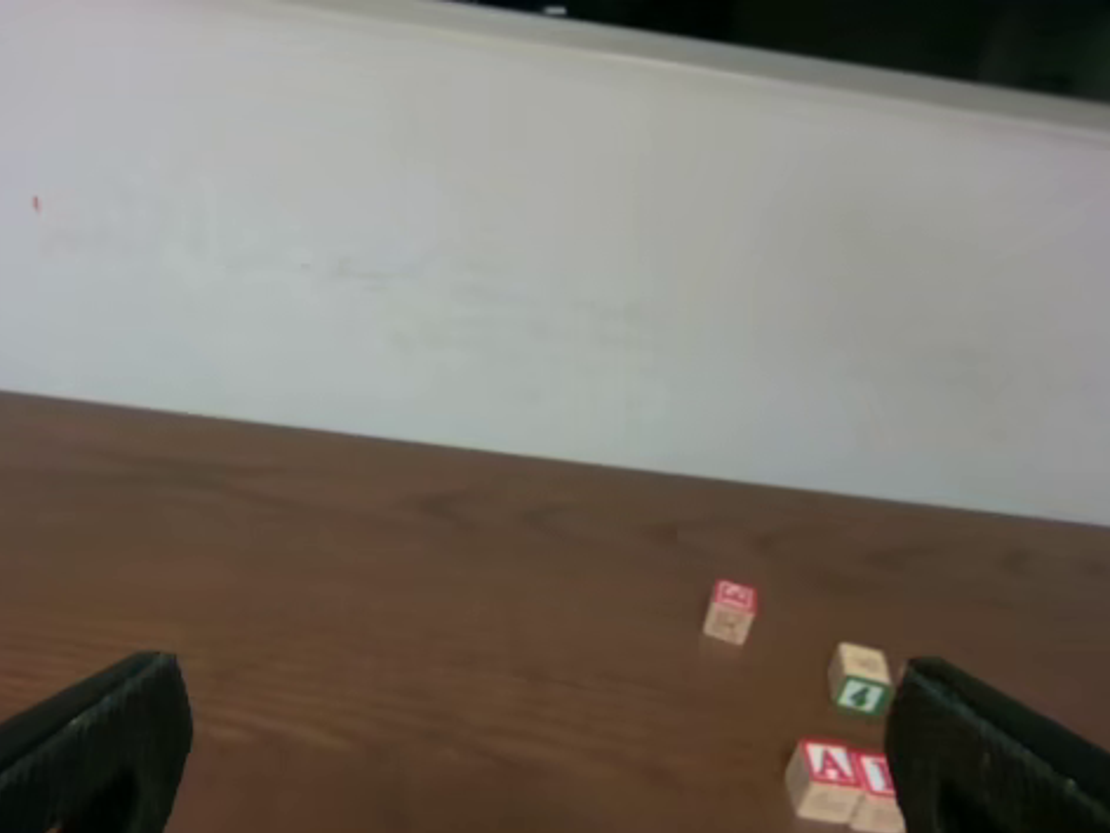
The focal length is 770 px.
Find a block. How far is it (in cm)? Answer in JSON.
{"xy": [821, 777], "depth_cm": 41.7}
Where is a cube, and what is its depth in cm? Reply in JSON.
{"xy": [732, 601], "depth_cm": 53.9}
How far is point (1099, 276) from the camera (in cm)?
69.4
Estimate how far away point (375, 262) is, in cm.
69.7
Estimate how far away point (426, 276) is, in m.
0.70
